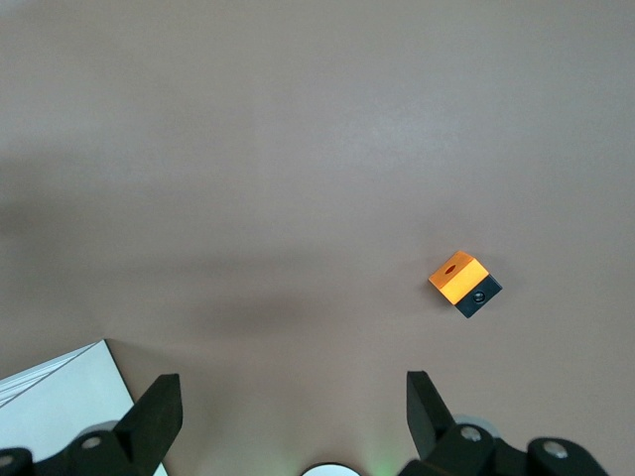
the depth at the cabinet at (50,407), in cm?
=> approximately 53.8cm
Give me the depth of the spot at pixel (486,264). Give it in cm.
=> approximately 64.6cm
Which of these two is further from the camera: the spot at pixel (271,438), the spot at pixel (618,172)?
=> the spot at pixel (271,438)
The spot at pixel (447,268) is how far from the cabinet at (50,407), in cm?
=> approximately 62.6cm
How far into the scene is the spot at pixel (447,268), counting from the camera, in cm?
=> approximately 62.4cm
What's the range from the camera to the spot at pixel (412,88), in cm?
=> approximately 61.0cm
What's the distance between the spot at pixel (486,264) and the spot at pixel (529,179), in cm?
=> approximately 15.3cm
